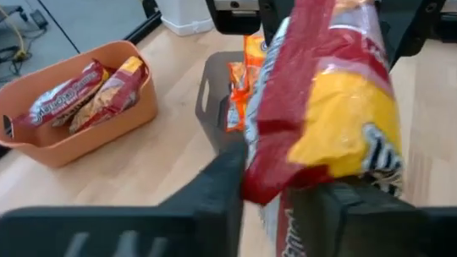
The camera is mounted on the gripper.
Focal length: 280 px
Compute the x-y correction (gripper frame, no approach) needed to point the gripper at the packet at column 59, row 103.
0.255 m to the left; 0.064 m down
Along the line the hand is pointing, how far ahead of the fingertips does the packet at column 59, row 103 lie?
0.247 m
